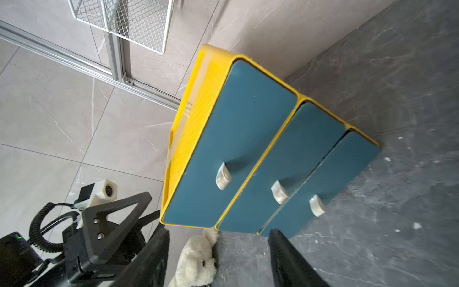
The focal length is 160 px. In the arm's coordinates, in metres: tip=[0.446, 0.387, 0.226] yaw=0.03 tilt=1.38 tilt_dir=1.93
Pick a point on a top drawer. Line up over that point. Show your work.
Top drawer: at (254, 106)
Going straight down, the gripper lands at: (389, 265)
Gap right in the picture ≈ 0.036 m, ignoring height (the point only appears left of the landing spot because of the viewpoint)
Gap up in the picture ≈ 0.085 m
Picture right, in the arm's axes = (cos(yaw), sin(yaw)) = (cos(0.03), sin(0.03)) = (1.000, 0.030)
Picture up, in the arm's axes = (-sin(yaw), cos(yaw)) = (-0.030, 1.000)
Move = gap right × picture right + gap up × picture up = 0.036 × (1.000, 0.030) + 0.085 × (-0.030, 1.000) = (0.033, 0.086) m
New position = tip + move = (0.446, 0.387) + (0.033, 0.086) = (0.479, 0.473) m
Distance to move = √(0.033² + 0.086²) = 0.092 m
Lined up already (within 0.02 m)? 0.092 ≥ 0.02, so no
